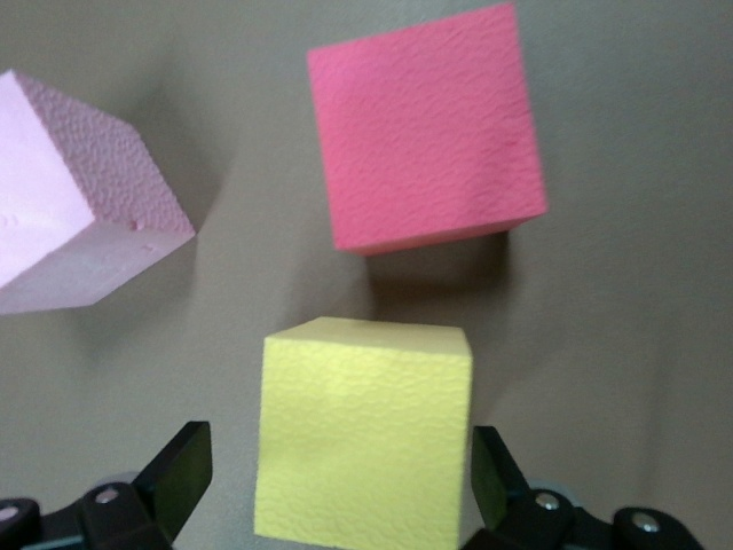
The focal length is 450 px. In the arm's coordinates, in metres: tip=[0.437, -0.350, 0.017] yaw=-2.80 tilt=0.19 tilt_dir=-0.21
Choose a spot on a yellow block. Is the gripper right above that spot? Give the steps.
Yellow block: pixel (364, 430)
Going straight down, the gripper lands at: (342, 447)
Offset right in the picture ≈ 0.015 m
Offset up in the picture ≈ 0.019 m
Picture right, in the arm's axes = (cos(yaw), sin(yaw)) = (cos(-2.80), sin(-2.80)) = (-0.942, -0.335)
Picture up, in the arm's axes = (-sin(yaw), cos(yaw)) = (0.335, -0.942)
Move = offset right × picture right + offset up × picture up = 0.015 × (-0.942, -0.335) + 0.019 × (0.335, -0.942) = (-0.008, -0.023) m
Target = tip + move = (0.437, -0.350) + (-0.008, -0.023) = (0.429, -0.373) m
Distance to move = √((-0.008)² + (-0.023)²) = 0.024 m
Lined up (within 0.02 m)? 0.024 ≥ 0.02, so no
